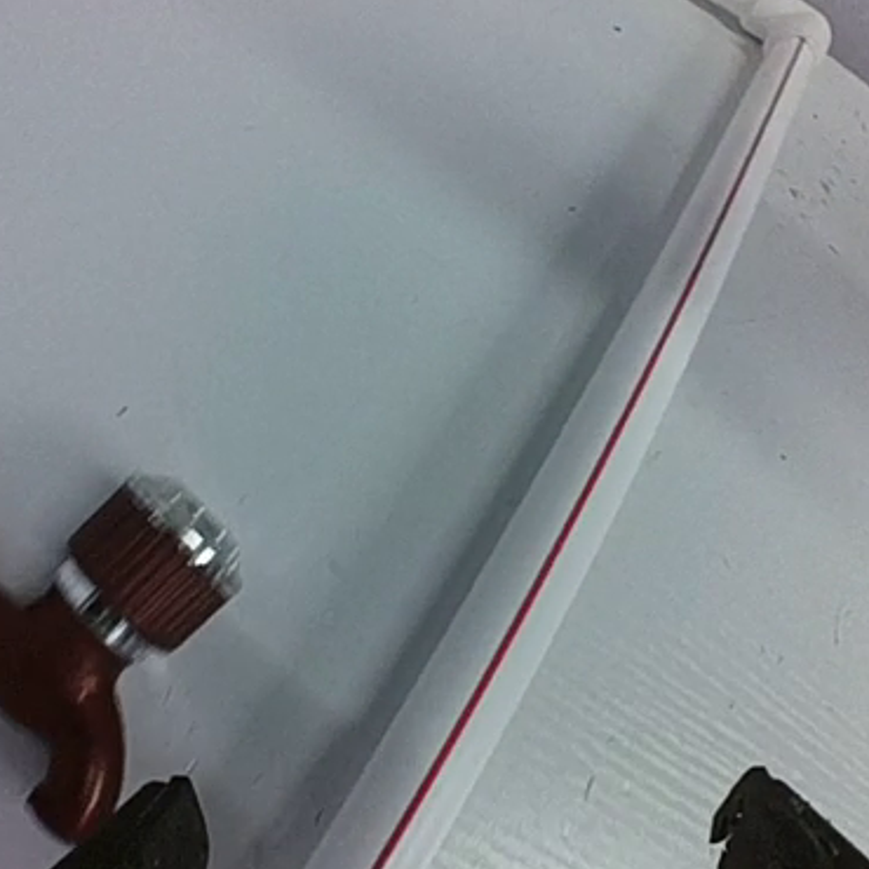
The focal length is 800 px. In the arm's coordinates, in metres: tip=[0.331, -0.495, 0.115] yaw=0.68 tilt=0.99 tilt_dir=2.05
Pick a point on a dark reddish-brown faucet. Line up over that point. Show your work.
Dark reddish-brown faucet: at (48, 632)
Spot straight below the gripper: (350, 824)
Offset right in the image ≈ -0.078 m
Offset up in the image ≈ 0.036 m
Image right, in the arm's axes = (cos(yaw), sin(yaw)) = (cos(0.68), sin(0.68)) = (0.778, 0.629)
Image up, in the arm's axes = (-sin(yaw), cos(yaw)) = (-0.629, 0.778)
Move = offset right × image right + offset up × image up = -0.078 × (0.778, 0.629) + 0.036 × (-0.629, 0.778) = (-0.083, -0.021) m
Goal = tip + move = (0.331, -0.495) + (-0.083, -0.021) = (0.248, -0.516) m
Distance to move = √((-0.083)² + (-0.021)²) = 0.086 m
Lined up to begin with (within 0.02 m)? 0.086 ≥ 0.02, so no
